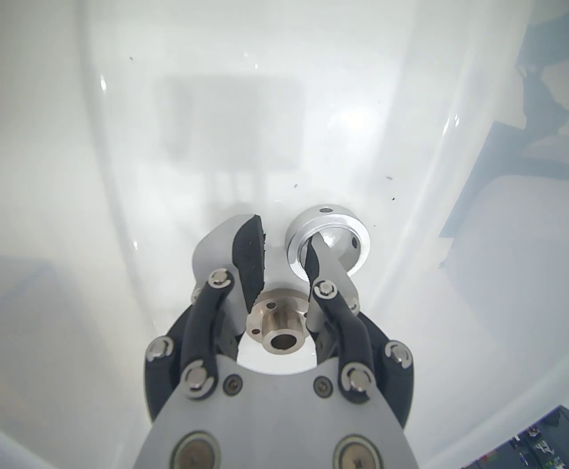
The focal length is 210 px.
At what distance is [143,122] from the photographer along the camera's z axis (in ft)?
0.317

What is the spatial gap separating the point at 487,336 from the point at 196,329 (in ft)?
1.037

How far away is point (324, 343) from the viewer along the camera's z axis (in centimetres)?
7.9

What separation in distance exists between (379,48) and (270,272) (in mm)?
132

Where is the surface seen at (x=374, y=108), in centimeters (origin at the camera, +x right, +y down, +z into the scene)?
(4.8, -6.3, 10.2)

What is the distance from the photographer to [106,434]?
244mm

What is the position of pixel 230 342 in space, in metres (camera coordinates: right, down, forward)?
(-0.018, 0.040, 0.080)

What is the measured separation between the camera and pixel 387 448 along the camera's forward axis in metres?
0.045

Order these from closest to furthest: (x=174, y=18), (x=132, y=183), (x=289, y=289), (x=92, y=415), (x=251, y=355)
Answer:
(x=174, y=18), (x=132, y=183), (x=289, y=289), (x=251, y=355), (x=92, y=415)

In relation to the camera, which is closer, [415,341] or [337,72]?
[337,72]

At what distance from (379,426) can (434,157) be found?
0.426ft

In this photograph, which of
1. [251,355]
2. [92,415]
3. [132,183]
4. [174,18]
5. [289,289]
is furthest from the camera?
[92,415]

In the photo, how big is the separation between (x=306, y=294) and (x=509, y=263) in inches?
7.16

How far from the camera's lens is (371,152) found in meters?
0.112

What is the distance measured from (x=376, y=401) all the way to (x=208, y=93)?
130 millimetres

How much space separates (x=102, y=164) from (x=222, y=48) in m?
0.081

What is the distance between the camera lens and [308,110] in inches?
3.94

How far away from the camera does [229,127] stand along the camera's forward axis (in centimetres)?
10.1

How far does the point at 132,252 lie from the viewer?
0.422 ft

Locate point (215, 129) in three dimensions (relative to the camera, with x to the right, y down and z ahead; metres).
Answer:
(-0.030, -0.052, 0.101)

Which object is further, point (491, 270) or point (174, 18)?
point (491, 270)

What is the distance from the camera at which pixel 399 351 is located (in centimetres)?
7.0

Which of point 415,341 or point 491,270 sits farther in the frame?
point 415,341
